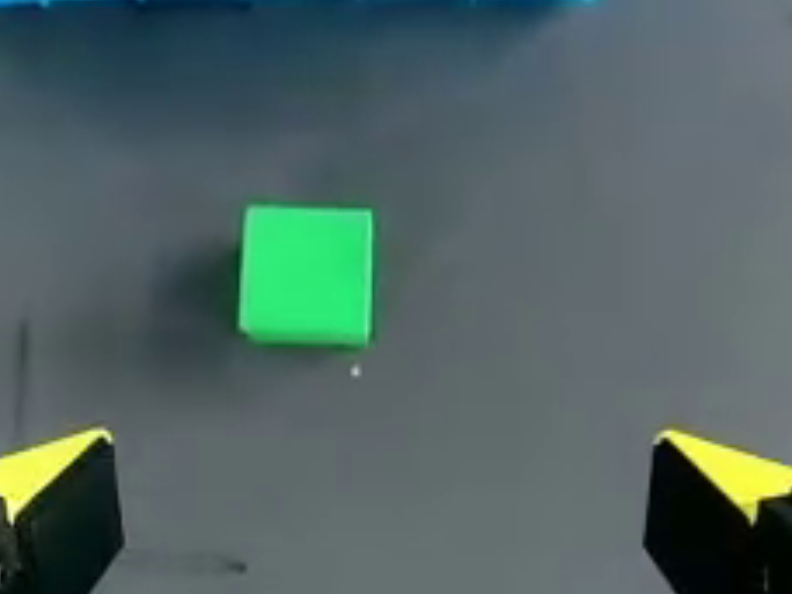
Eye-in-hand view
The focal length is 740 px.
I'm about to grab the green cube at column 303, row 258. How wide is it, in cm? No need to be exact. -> Looks like 3 cm.
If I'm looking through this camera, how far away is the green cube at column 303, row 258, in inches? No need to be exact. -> 7 in or so.
